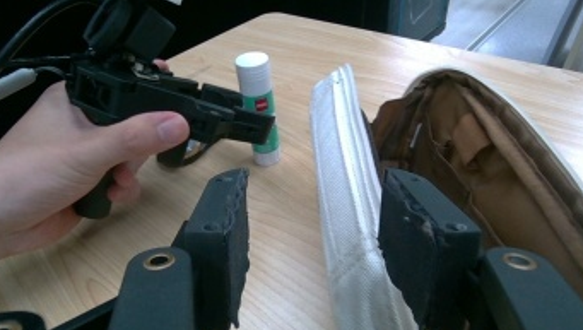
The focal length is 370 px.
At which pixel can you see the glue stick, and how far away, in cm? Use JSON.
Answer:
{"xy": [260, 110], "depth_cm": 29.5}

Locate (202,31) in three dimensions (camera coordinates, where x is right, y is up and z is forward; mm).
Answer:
(-313, 469, 1313)

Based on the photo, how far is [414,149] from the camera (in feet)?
0.912

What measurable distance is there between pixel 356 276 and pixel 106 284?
7.95 inches

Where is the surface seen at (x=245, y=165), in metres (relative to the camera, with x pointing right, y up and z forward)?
(-0.042, 0.000, 0.338)

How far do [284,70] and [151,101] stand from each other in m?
0.278

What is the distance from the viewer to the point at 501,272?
0.207 feet

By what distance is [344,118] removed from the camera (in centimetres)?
18.4

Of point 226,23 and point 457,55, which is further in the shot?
point 226,23

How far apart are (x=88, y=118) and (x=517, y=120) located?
8.98 inches

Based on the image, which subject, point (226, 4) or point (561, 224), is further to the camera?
point (226, 4)

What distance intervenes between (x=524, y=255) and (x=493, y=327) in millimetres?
14

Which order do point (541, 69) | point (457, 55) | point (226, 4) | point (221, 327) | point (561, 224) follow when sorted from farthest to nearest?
1. point (226, 4)
2. point (457, 55)
3. point (541, 69)
4. point (561, 224)
5. point (221, 327)

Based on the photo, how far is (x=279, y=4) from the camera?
154.2cm

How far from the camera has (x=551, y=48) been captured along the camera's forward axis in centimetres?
147.8

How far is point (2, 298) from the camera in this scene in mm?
252

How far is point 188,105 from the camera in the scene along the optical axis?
230 mm

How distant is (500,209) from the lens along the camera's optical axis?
0.602ft
